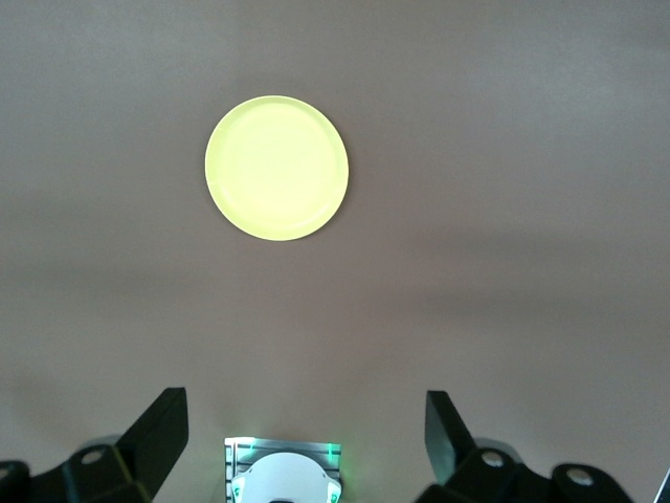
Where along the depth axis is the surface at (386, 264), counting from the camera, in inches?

22.8

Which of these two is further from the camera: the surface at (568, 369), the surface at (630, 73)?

surface at (568, 369)

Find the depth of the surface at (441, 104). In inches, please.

20.2

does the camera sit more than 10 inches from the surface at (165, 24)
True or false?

True.

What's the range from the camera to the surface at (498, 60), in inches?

19.6

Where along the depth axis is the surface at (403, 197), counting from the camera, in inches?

21.7

